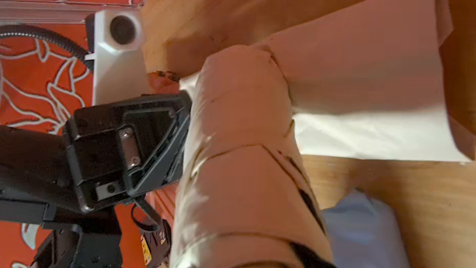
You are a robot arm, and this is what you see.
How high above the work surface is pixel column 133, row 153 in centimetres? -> Its height is 12 centimetres.
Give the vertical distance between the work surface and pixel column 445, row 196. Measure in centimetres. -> Its height is 0 centimetres.
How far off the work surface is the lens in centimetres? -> It's 16 centimetres up.
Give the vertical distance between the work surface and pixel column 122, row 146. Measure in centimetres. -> Its height is 12 centimetres.
